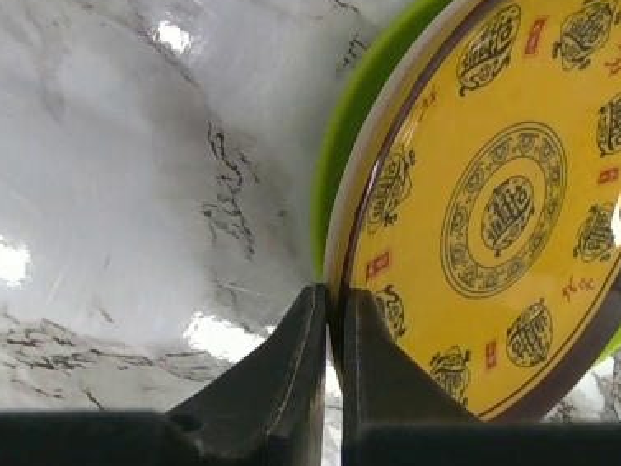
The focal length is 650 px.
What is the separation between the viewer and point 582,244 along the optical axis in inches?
8.45

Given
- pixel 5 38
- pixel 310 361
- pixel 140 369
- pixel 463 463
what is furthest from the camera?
pixel 140 369

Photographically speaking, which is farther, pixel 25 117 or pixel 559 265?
pixel 559 265

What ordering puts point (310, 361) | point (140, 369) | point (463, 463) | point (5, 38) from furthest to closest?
point (140, 369), point (5, 38), point (310, 361), point (463, 463)

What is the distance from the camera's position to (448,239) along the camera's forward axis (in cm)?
18.5

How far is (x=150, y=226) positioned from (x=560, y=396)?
0.15 metres

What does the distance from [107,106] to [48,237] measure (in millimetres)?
40

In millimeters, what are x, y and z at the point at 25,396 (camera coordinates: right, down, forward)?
(-82, 47, 194)

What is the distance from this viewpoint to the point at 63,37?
166 mm

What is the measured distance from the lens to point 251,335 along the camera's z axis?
208 millimetres

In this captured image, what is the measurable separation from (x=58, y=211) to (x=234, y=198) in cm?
4.8

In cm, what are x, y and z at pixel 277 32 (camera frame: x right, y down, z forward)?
(-0.9, -5.6, 17.9)

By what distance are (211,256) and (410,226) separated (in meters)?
0.06

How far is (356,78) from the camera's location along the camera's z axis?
18.0 cm

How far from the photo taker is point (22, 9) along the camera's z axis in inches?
6.35

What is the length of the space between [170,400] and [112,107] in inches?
3.65

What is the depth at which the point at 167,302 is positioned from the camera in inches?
7.75

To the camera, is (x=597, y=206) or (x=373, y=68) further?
(x=597, y=206)

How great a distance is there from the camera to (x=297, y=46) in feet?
0.60

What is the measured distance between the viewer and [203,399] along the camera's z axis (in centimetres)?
8.7

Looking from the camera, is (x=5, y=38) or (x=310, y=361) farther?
(x=5, y=38)

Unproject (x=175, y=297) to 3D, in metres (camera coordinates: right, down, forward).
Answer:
(-0.040, 0.019, 0.197)
